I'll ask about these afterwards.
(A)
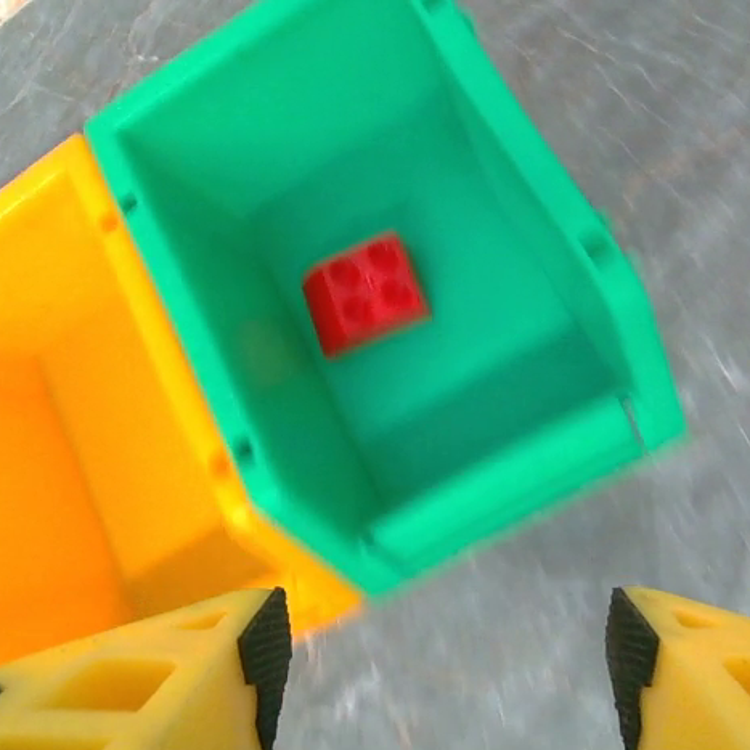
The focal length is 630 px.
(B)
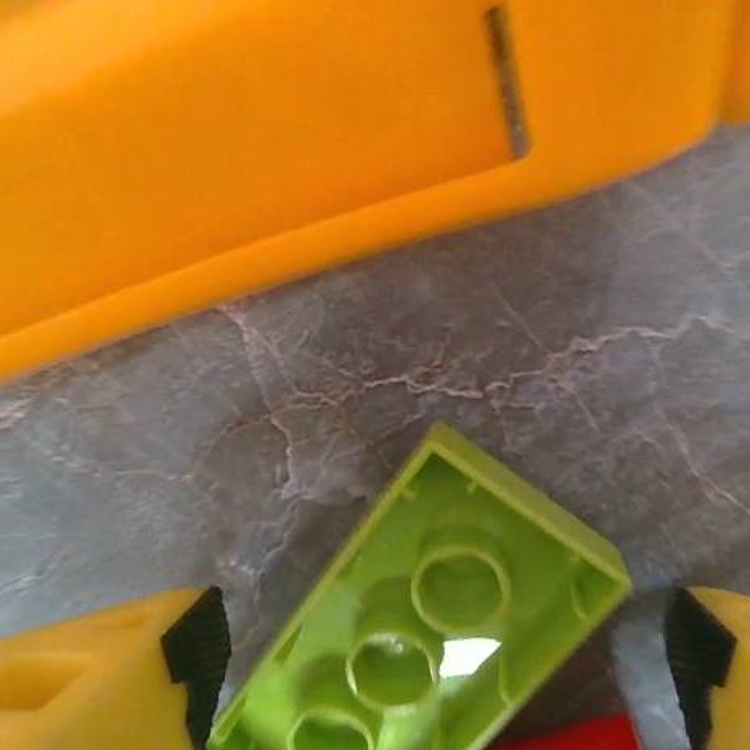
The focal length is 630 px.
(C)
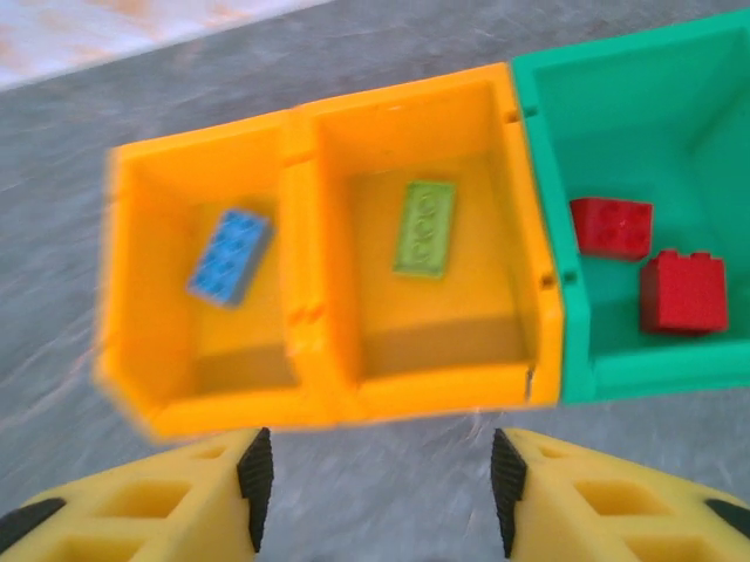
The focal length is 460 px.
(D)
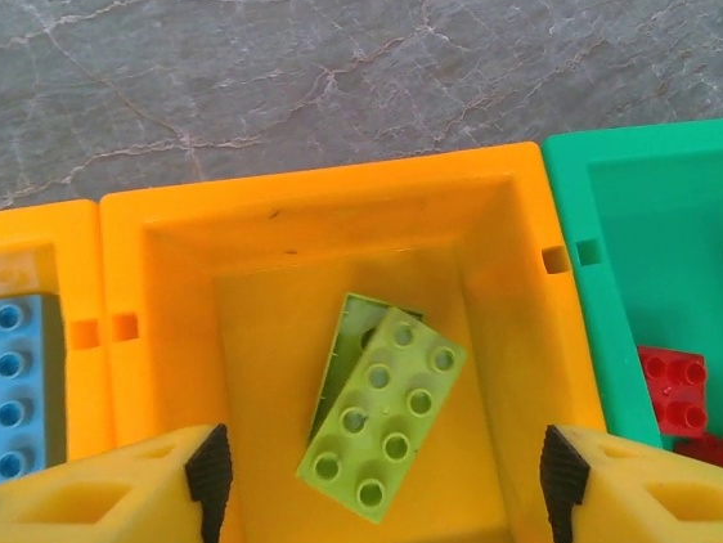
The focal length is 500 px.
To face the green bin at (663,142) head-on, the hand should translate 81 millimeters to the right and 39 millimeters up.
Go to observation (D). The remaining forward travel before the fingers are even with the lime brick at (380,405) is 61 millimeters.
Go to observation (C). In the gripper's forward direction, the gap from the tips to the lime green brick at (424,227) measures 216 millimeters.
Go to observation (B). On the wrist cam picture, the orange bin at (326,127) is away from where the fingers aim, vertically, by 69 millimeters up.
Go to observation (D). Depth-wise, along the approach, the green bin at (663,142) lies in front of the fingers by 78 millimeters.
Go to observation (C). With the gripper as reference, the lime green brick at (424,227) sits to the right.
